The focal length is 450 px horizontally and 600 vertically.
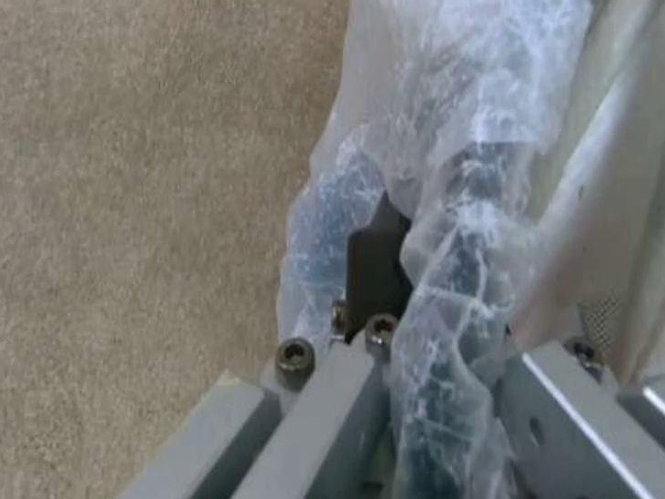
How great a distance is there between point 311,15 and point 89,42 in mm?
176

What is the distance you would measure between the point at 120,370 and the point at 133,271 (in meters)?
0.055

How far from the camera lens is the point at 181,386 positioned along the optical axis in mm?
341

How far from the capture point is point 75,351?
33.8 centimetres

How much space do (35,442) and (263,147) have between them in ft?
0.744

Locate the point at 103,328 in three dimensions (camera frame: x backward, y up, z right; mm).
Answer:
(-341, -43, -169)

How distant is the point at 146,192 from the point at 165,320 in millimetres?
75

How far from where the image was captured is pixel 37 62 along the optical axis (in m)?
0.351

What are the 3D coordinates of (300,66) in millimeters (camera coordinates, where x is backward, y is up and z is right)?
(-368, 115, -26)

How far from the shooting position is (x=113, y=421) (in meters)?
0.335

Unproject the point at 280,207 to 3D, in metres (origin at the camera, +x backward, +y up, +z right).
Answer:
(-0.358, 0.026, -0.041)

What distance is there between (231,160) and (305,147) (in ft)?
0.194

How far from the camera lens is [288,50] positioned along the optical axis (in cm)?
36.8

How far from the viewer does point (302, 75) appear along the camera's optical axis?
0.367 metres

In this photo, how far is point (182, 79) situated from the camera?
1.181ft

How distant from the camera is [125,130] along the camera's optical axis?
0.353m

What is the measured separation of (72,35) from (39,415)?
0.707ft

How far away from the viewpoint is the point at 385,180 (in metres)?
0.141
